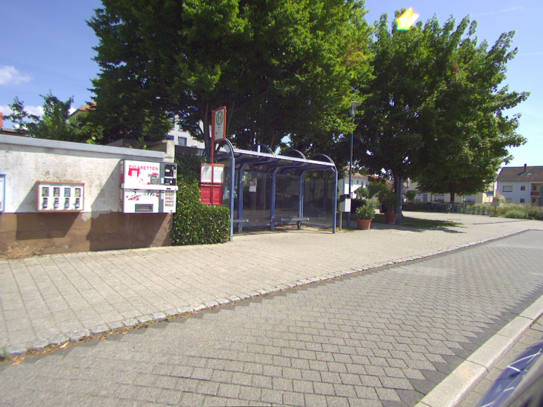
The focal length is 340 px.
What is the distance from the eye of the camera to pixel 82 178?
611 centimetres

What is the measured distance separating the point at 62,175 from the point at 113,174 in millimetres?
905

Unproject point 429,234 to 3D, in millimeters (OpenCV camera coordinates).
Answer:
(5427, 1043, 12085)

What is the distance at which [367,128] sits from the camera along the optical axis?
1955cm

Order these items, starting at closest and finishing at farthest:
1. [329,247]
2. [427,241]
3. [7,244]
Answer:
[7,244] → [329,247] → [427,241]

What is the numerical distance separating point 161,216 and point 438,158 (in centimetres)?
1302

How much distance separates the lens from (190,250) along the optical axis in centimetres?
700

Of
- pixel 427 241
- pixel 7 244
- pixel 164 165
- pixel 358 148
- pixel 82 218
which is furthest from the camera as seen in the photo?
pixel 358 148

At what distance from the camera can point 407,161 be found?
1763 cm

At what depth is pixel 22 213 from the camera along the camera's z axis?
215 inches

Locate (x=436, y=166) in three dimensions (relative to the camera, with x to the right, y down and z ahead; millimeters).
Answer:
(7257, -1566, 15469)

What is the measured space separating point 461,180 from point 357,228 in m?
28.8

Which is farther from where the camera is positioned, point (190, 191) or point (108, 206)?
point (190, 191)

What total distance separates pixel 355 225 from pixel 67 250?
11.1m

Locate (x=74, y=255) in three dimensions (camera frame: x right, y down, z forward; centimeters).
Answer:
(-350, 89, 576)

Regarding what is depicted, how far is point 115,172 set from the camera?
6.51 m

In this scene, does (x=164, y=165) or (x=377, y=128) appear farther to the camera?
(x=377, y=128)

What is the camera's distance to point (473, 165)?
15.9 meters

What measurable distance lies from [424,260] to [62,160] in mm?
7745

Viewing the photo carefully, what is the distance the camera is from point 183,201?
754 centimetres

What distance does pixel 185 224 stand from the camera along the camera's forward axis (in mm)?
7462

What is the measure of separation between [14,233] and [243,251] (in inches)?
165

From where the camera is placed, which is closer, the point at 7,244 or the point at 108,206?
the point at 7,244
